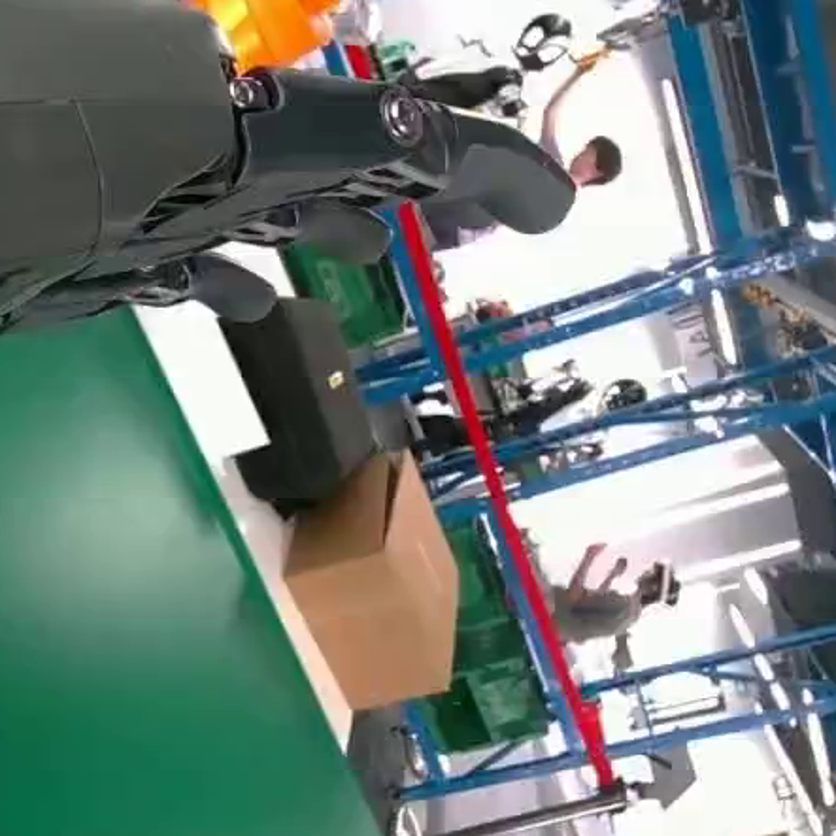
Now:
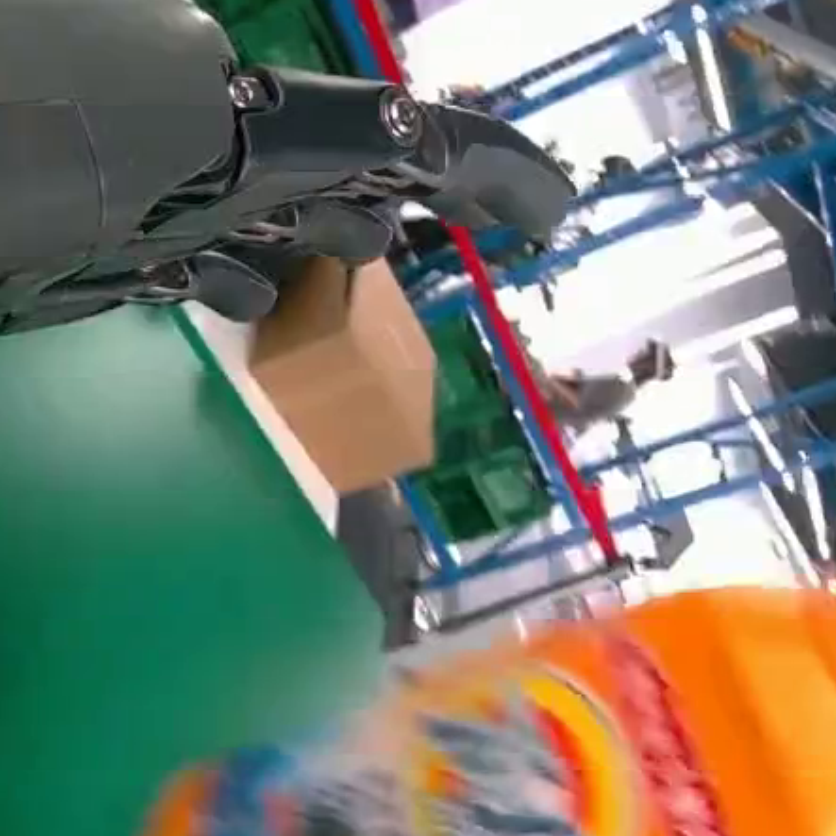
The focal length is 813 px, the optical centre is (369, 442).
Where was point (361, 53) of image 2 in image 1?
[406, 280]
